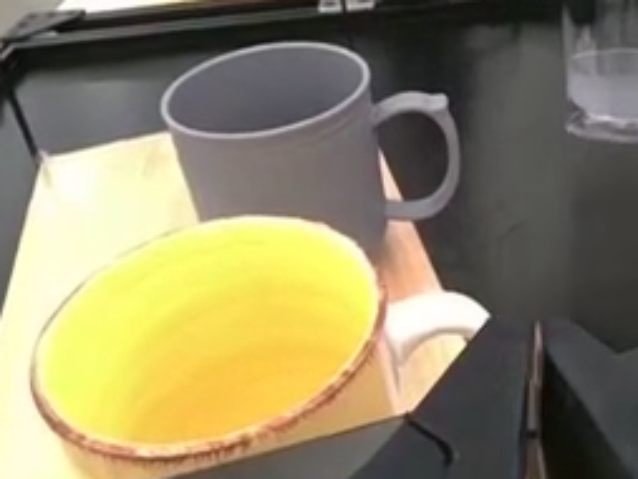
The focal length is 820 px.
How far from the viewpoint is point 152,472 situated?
177mm

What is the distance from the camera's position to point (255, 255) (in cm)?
24.4

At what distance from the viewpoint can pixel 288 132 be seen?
313 millimetres

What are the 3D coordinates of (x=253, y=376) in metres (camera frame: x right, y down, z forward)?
(-0.019, 0.041, 0.255)

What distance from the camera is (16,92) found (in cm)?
74.5

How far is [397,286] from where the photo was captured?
14.55 inches

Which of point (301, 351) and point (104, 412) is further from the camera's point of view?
point (301, 351)

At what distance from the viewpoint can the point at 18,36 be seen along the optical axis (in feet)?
2.695

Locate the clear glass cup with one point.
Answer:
(634, 56)

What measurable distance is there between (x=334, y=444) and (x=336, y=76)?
251mm

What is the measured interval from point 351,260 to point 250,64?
179mm

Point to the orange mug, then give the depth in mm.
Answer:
(210, 341), 252 mm

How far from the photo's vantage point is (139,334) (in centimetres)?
24.2

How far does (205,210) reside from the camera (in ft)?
1.139

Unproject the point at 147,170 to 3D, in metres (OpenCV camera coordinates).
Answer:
(-0.098, -0.041, 0.498)

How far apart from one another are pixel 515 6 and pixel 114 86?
0.354 metres

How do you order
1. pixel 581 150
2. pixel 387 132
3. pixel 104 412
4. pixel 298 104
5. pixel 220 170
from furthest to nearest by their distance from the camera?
pixel 387 132 → pixel 581 150 → pixel 298 104 → pixel 220 170 → pixel 104 412

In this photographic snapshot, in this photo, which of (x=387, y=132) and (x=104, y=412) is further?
(x=387, y=132)

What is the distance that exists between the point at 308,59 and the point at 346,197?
70 mm
